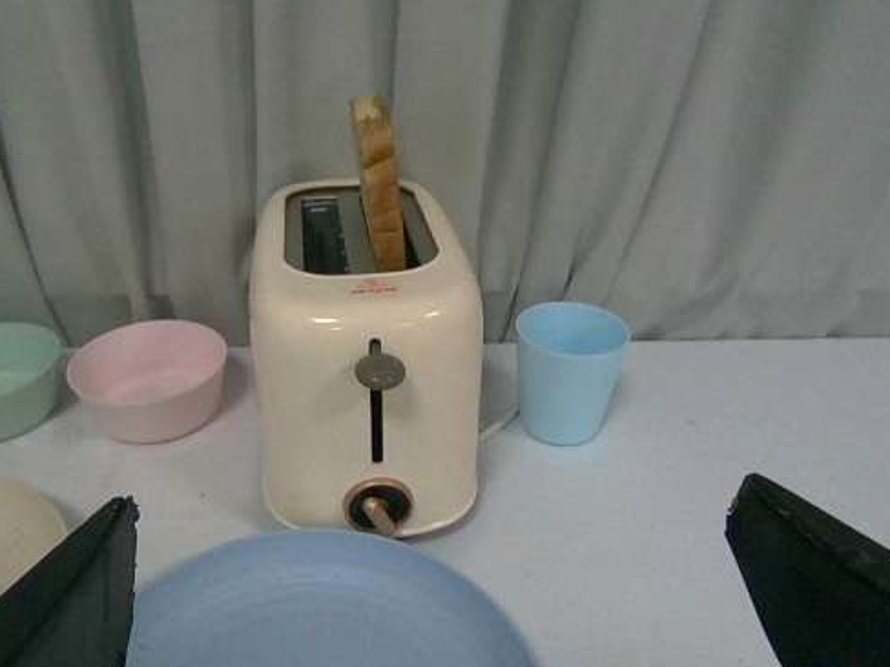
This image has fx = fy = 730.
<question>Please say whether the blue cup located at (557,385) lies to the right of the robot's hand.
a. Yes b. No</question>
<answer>a.</answer>
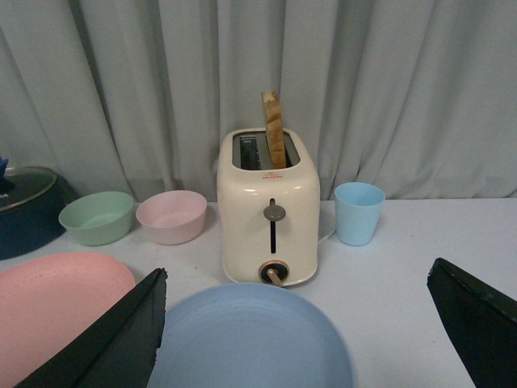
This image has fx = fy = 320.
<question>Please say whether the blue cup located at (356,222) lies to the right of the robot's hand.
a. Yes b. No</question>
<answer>a.</answer>
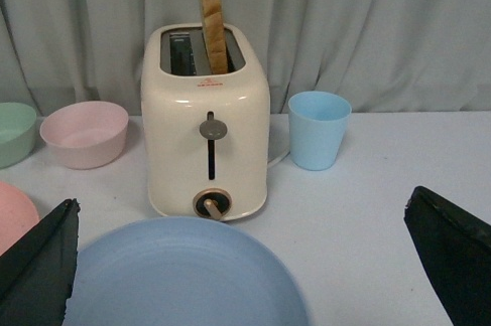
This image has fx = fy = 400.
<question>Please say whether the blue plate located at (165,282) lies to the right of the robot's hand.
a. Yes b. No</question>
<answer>b.</answer>
